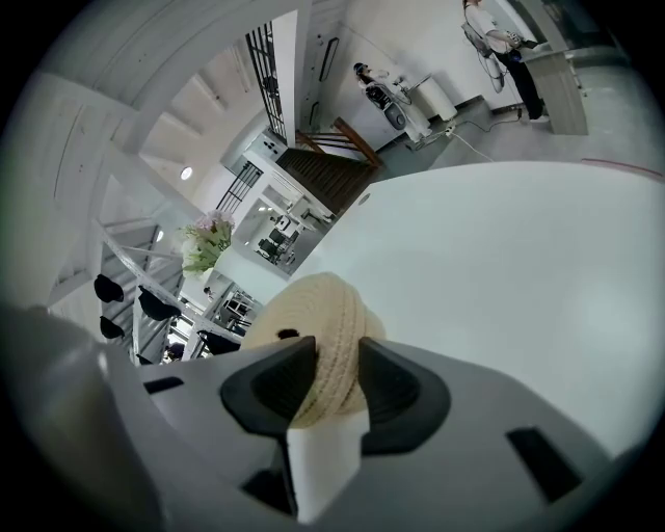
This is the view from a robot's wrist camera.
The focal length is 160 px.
The point at (323, 173) is it farther from camera than the point at (198, 289)? True or false?
false

The point at (312, 398) is how far from the camera in feet? Tell me briefly.
About 0.3 ft from the camera.

what depth is the point at (483, 281) at
Use feet. Tell me briefly.
Estimated at 0.4 ft.

Camera-to-point at (328, 207) range in feet? Tell me briefly.
9.4 ft from the camera.

Depth to the point at (423, 154), please. Use feet. Tell me briefly.
5.6 ft, roughly.

What's the straight distance from the point at (302, 360) over to the point at (312, 398) in feet? Tell me briefly.
Estimated: 0.1 ft.

How far back from the lens is the point at (302, 360) in feet? Tell me briefly.
It's about 0.3 ft away.

Between the point at (423, 154) and the point at (323, 173), what's the distance in feet? Tell me briefly.
Looks like 8.4 ft.

